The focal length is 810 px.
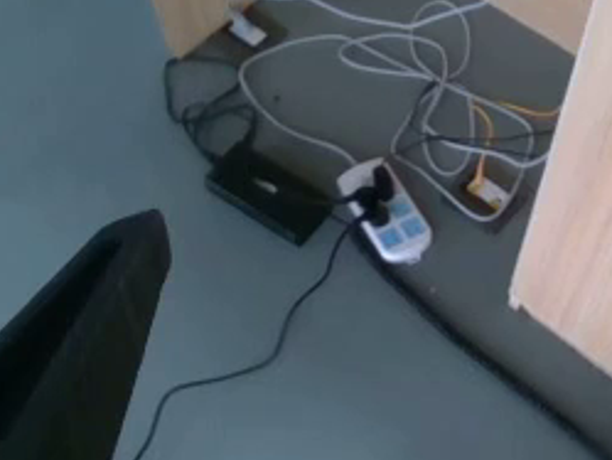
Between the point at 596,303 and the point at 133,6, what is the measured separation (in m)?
0.92

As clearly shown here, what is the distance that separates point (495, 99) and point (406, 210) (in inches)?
9.72

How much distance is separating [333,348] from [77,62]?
64.2 centimetres

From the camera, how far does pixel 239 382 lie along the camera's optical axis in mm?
1098

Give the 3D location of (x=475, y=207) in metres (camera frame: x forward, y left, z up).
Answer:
(1.179, -0.251, 0.032)

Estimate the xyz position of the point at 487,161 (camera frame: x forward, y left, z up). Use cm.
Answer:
(120.5, -27.5, 10.3)

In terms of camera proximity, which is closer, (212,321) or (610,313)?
(610,313)

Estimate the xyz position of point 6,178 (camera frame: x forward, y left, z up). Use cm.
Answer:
(127.8, 43.6, 7.4)

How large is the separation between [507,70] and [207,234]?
0.54 metres

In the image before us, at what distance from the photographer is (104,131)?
1307 millimetres

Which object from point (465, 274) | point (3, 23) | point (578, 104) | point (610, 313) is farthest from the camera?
point (3, 23)

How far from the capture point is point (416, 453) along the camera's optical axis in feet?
3.40

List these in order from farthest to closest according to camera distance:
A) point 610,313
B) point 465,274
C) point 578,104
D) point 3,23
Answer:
1. point 3,23
2. point 465,274
3. point 610,313
4. point 578,104

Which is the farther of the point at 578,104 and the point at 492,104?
the point at 492,104

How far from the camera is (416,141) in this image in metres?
1.24

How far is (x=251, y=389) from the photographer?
1.09 meters

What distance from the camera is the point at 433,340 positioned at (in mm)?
1106

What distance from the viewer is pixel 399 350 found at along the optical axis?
110.4 centimetres

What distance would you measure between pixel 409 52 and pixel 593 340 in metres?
0.56

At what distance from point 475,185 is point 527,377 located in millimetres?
295

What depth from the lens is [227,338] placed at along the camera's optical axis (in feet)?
3.70

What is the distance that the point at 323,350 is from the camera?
111.1 centimetres

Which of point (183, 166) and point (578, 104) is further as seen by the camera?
point (183, 166)
